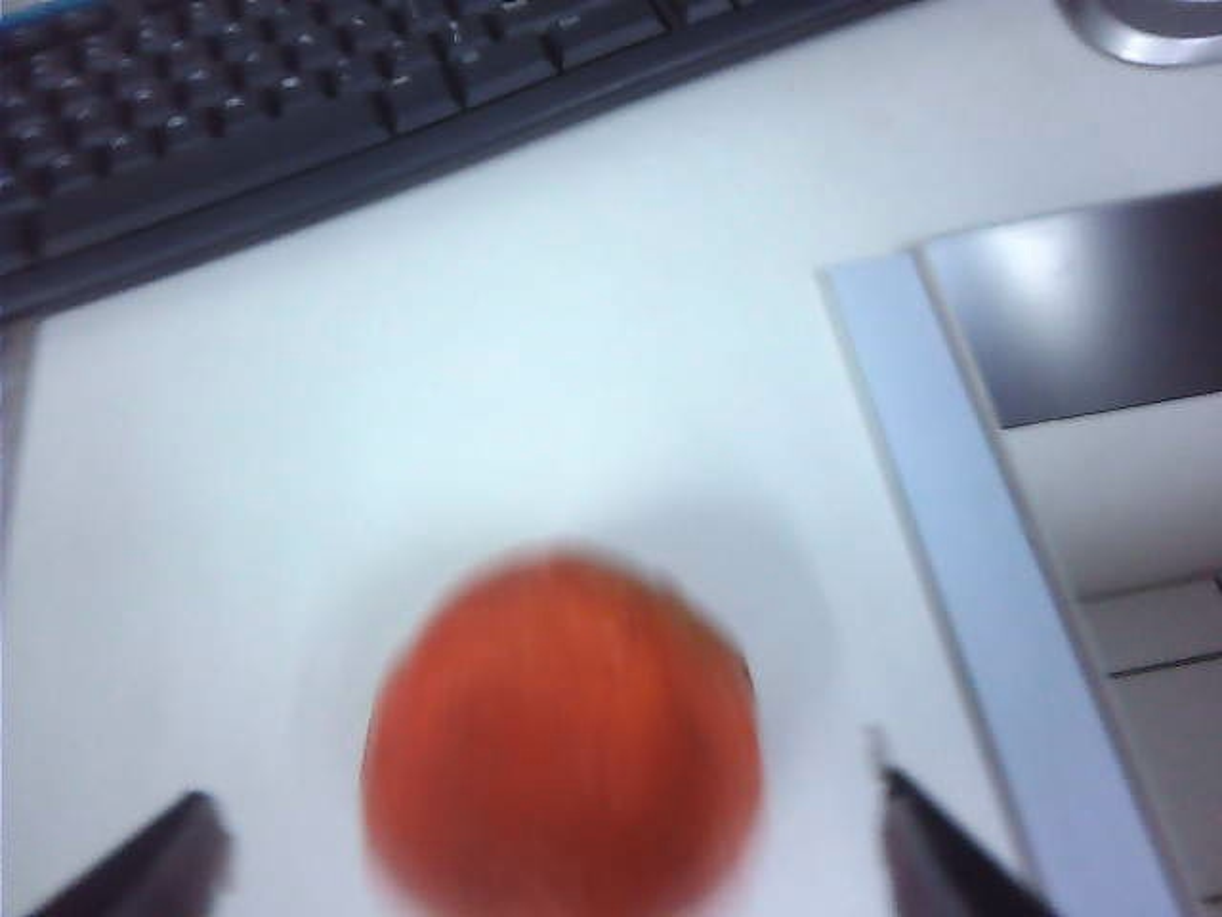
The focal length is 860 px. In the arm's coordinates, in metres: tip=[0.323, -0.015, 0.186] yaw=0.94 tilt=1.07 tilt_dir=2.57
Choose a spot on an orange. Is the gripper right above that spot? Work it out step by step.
Orange: pixel (564, 726)
Spot straight below the gripper: (596, 867)
Error right in the picture ≈ -0.005 m
Error up in the picture ≈ 0.020 m
Picture right, in the arm's axes = (cos(yaw), sin(yaw)) = (cos(0.94), sin(0.94)) = (0.590, 0.808)
Picture up, in the arm's axes = (-sin(yaw), cos(yaw)) = (-0.808, 0.590)
Move = error right × picture right + error up × picture up = -0.005 × (0.590, 0.808) + 0.020 × (-0.808, 0.590) = (-0.019, 0.008) m
Target = tip + move = (0.323, -0.015) + (-0.019, 0.008) = (0.304, -0.007) m
Length of the move = √((-0.019)² + 0.008²) = 0.021 m
Lined up (within 0.02 m)? 0.021 ≥ 0.02, so no
